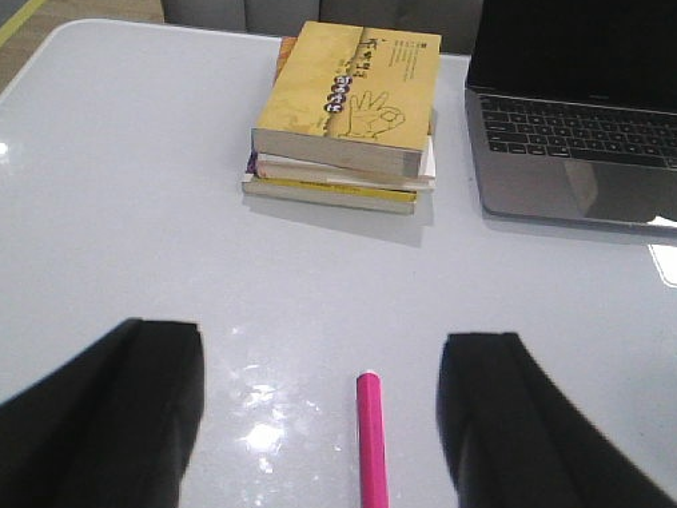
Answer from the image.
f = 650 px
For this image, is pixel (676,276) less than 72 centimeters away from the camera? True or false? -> true
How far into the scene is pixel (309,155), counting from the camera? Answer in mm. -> 556 millimeters
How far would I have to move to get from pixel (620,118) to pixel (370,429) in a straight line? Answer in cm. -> 48.2 centimeters
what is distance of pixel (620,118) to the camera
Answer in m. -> 0.706 meters
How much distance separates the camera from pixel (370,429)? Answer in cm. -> 40.9 centimeters
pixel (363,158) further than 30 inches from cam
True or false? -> false
